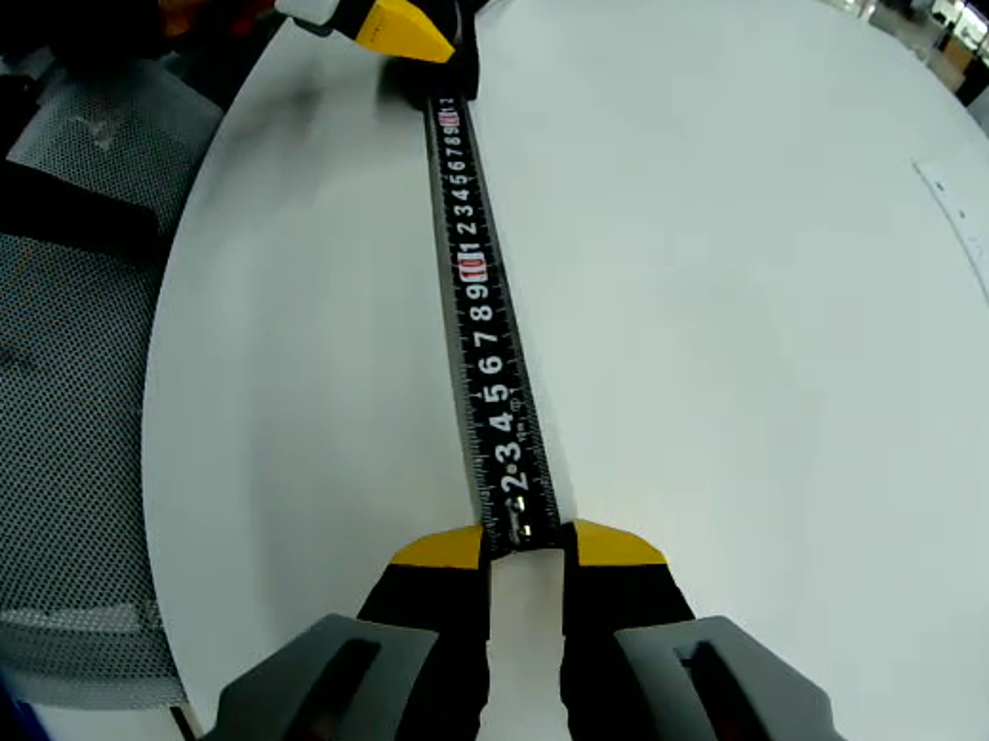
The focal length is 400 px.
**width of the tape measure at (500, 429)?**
2.2 cm

